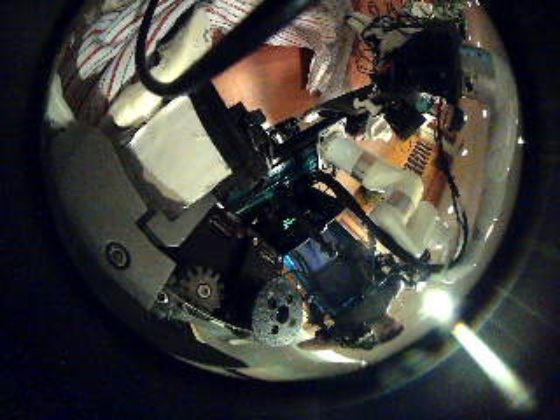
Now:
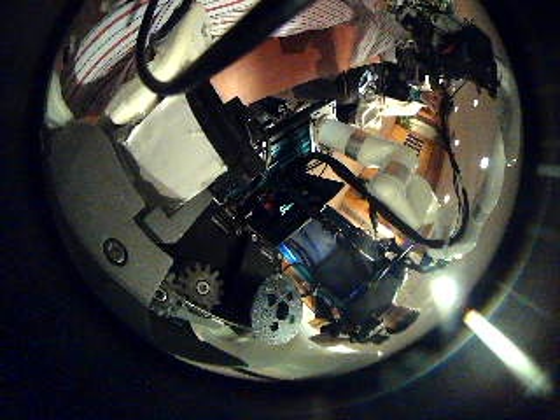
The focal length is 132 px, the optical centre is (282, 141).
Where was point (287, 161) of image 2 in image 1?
[293, 178]
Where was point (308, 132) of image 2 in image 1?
[316, 149]
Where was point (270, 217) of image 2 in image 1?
[272, 230]
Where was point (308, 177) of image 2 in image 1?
[313, 191]
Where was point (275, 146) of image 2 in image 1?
[281, 164]
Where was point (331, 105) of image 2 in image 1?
[341, 123]
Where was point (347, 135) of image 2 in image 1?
[355, 156]
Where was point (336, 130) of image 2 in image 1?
[345, 149]
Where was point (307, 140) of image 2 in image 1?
[313, 158]
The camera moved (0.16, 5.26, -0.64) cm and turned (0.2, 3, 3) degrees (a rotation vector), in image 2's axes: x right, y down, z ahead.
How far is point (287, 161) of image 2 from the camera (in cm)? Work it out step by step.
Match in image 1: (293, 178)
Lens distortion: small
With the camera's turn undone = (293, 178) rotated by (-0.2, -3, -3) degrees = (288, 178)
Shift in y = 178 - 161 = 17 px
Pixels from centre = 178 - 141 = 37 px
Depth = (focal length · move down - pixels from centre · move ahead) / shift = (132 · 5.26 - 37 · (-0.64)) / 17 = (694.32 - (-23.68)) / 17 = 718 / 17 = 42.2 cm
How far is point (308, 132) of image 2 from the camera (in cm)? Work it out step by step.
Match in image 1: (316, 149)
Lens distortion: small
With the camera's turn undone = (316, 149) rotated by (-0.2, -3, -3) degrees = (309, 148)
Shift in y = 148 - 132 = 16 px
Pixels from centre = 148 - 141 = 7 px
Depth = (focal length · move down - pixels from centre · move ahead) / shift = (132 · 5.26 - 7 · (-0.64)) / 16 = (694.32 - (-4.48)) / 16 = 698.8 / 16 = 43.7 cm
